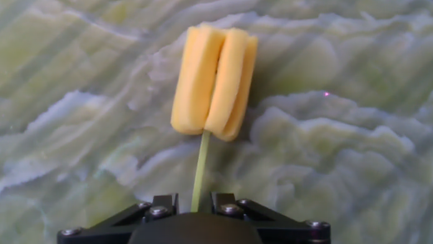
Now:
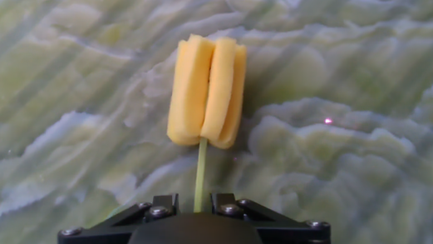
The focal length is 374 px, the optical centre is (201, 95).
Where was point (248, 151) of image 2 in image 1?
[249, 141]
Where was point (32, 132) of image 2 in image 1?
[35, 109]
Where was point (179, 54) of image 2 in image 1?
[188, 41]
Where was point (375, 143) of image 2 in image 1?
[376, 140]
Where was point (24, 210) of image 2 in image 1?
[27, 185]
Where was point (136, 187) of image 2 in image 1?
[137, 169]
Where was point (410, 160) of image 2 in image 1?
[409, 159]
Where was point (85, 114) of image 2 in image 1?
[88, 94]
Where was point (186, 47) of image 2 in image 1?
[196, 35]
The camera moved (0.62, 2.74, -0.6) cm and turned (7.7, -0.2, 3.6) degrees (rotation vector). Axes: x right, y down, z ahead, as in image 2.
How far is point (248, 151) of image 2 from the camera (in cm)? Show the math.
In image 1: (249, 141)
Lens distortion: small
Corrected for the turn = (249, 141) rotated by (-7.7, 0.2, -3.6) degrees = (256, 190)
Parallax in y = 190 - 151 = 39 px
Pixels from centre = 190 - 95 = 95 px
Depth = (focal length * move down - pixels from centre * move ahead) / parallax = (374 * 2.74 - 95 * (-0.6)) / 39 = (1024.76 - (-57)) / 39 = 1081.76 / 39 = 27.7 cm
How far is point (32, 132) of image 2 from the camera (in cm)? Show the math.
In image 1: (35, 109)
Lens distortion: small
Corrected for the turn = (35, 109) rotated by (-7.7, 0.2, -3.6) degrees = (37, 170)
Parallax in y = 170 - 132 = 38 px
Pixels from centre = 170 - 95 = 75 px
Depth = (focal length * move down - pixels from centre * move ahead) / parallax = (374 * 2.74 - 75 * (-0.6)) / 38 = (1024.76 - (-45)) / 38 = 1069.76 / 38 = 28.2 cm
